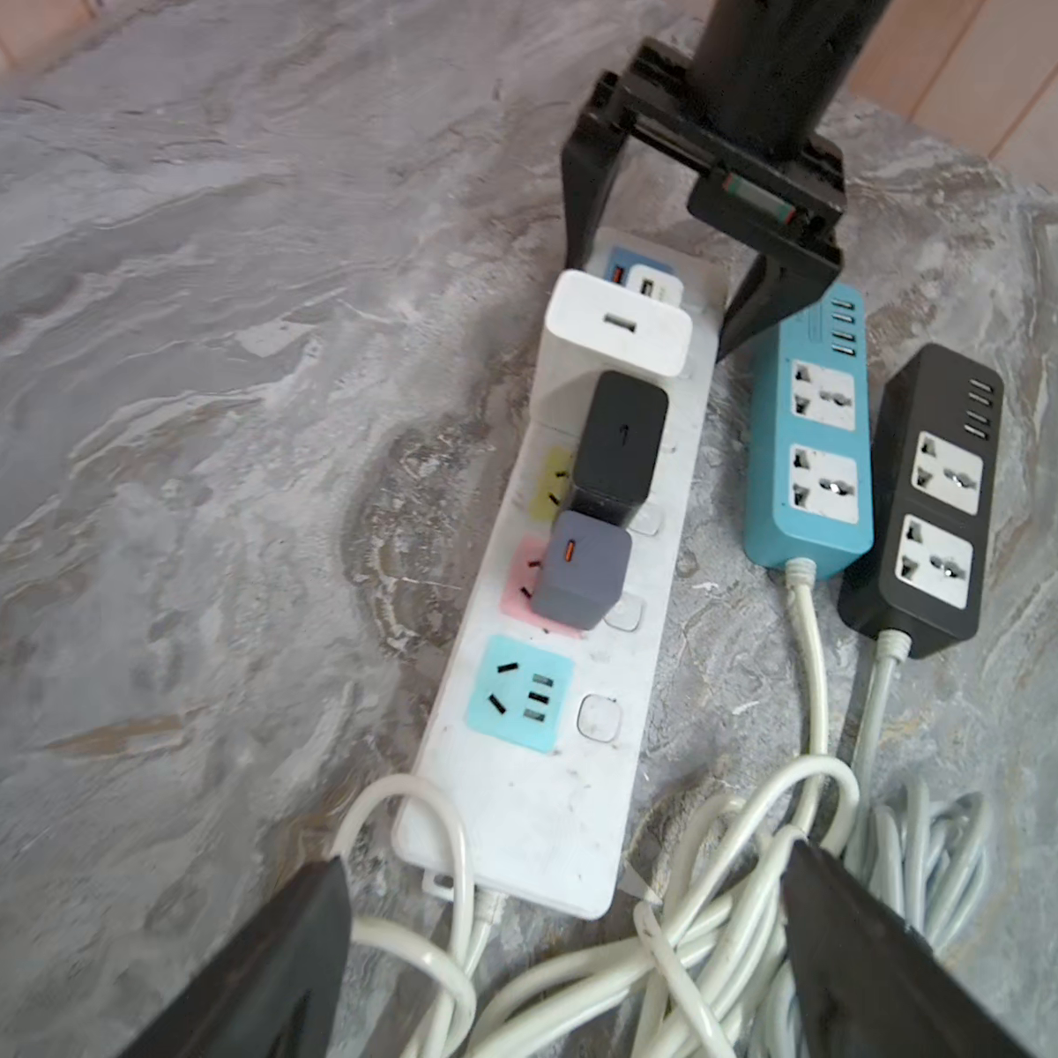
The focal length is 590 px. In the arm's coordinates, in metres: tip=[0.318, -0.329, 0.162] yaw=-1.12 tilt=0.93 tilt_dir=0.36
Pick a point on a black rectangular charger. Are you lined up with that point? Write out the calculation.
Black rectangular charger: at (618, 440)
Where the gripper would land if lowered vertically: (523, 861)
Error right in the image ≈ 0.028 m
Error up in the image ≈ 0.126 m
Image right, in the arm's axes = (cos(yaw), sin(yaw)) = (cos(-1.12), sin(-1.12)) = (0.436, -0.900)
Image up, in the arm's axes = (-sin(yaw), cos(yaw)) = (0.900, 0.436)
Move = error right · image right + error up · image up = 0.028 · (0.436, -0.900) + 0.126 · (0.900, 0.436) = (0.126, 0.030) m
Target = tip + move = (0.318, -0.329) + (0.126, 0.030) = (0.444, -0.299) m
Length of the move = √(0.126² + 0.030²) = 0.130 m
Lined up (within 0.02 m)? 0.130 ≥ 0.02, so no
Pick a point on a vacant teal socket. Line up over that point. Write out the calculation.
Vacant teal socket: at (520, 696)
Where the gripper would land if lowered vertically: (523, 861)
Error right in the image ≈ -0.003 m
Error up in the image ≈ 0.051 m
Image right, in the arm's axes = (cos(yaw), sin(yaw)) = (cos(-1.12), sin(-1.12)) = (0.436, -0.900)
Image up, in the arm's axes = (-sin(yaw), cos(yaw)) = (0.900, 0.436)
Move = error right · image right + error up · image up = -0.003 · (0.436, -0.900) + 0.051 · (0.900, 0.436) = (0.045, 0.025) m
Target = tip + move = (0.318, -0.329) + (0.045, 0.025) = (0.363, -0.304) m
Length of the move = √(0.045² + 0.025²) = 0.051 m
Already lined up (within 0.02 m)? 0.051 ≥ 0.02, so no
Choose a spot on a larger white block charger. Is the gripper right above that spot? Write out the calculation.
Larger white block charger: at (618, 335)
Where the gripper would land if lowered vertically: (523, 861)
Error right in the image ≈ 0.027 m
Error up in the image ≈ 0.164 m
Image right, in the arm's axes = (cos(yaw), sin(yaw)) = (cos(-1.12), sin(-1.12)) = (0.436, -0.900)
Image up, in the arm's axes = (-sin(yaw), cos(yaw)) = (0.900, 0.436)
Move = error right · image right + error up · image up = 0.027 · (0.436, -0.900) + 0.164 · (0.900, 0.436) = (0.159, 0.047) m
Target = tip + move = (0.318, -0.329) + (0.159, 0.047) = (0.477, -0.282) m
Length of the move = √(0.159² + 0.047²) = 0.166 m
Lined up (within 0.02 m)? 0.166 ≥ 0.02, so no
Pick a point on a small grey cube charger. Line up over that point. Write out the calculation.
Small grey cube charger: at (581, 572)
Where the gripper would land if lowered vertically: (523, 861)
Error right in the image ≈ 0.016 m
Error up in the image ≈ 0.083 m
Image right, in the arm's axes = (cos(yaw), sin(yaw)) = (cos(-1.12), sin(-1.12)) = (0.436, -0.900)
Image up, in the arm's axes = (-sin(yaw), cos(yaw)) = (0.900, 0.436)
Move = error right · image right + error up · image up = 0.016 · (0.436, -0.900) + 0.083 · (0.900, 0.436) = (0.082, 0.022) m
Target = tip + move = (0.318, -0.329) + (0.082, 0.022) = (0.400, -0.307) m
Length of the move = √(0.082² + 0.022²) = 0.085 m
Already lined up (within 0.02 m)? 0.085 ≥ 0.02, so no
